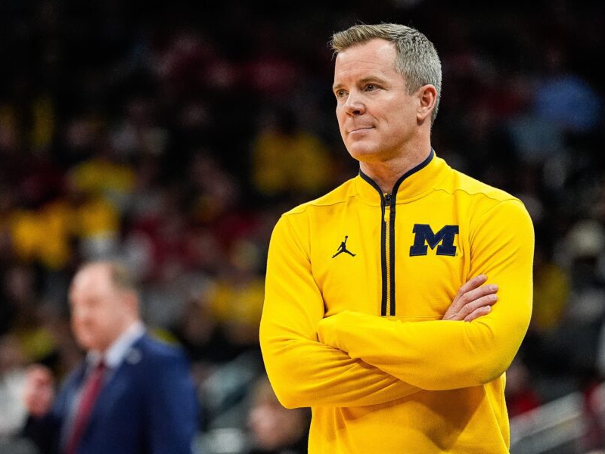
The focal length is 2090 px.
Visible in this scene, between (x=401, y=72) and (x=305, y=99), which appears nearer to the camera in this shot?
(x=401, y=72)

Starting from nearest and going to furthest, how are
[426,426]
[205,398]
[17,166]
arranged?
[426,426] < [205,398] < [17,166]

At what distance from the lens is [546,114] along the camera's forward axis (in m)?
25.0

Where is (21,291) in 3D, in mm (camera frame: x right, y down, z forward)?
(-2805, 645, 20874)

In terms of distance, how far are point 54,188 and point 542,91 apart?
627 cm

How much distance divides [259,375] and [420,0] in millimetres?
10714

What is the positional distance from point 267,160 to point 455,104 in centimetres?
238

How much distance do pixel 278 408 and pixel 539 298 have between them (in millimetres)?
7986

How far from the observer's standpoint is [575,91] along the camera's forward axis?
25173 mm

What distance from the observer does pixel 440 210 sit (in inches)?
255

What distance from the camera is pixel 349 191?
22.5ft

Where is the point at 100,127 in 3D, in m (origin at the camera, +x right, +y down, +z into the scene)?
(-2.44, -1.20, 25.25)

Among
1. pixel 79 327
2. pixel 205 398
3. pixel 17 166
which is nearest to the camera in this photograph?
pixel 79 327

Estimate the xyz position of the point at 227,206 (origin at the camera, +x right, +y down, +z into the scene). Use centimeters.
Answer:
(-83, -23, 2309)

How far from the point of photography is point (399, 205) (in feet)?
21.5

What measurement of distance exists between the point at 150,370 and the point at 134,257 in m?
12.3

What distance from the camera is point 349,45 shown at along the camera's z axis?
6.50 m

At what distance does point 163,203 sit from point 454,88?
448cm

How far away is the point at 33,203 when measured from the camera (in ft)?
75.5

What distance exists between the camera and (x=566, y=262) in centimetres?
2064

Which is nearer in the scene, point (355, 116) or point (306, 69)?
point (355, 116)

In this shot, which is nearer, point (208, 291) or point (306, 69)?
point (208, 291)

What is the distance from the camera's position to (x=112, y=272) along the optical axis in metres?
10.3
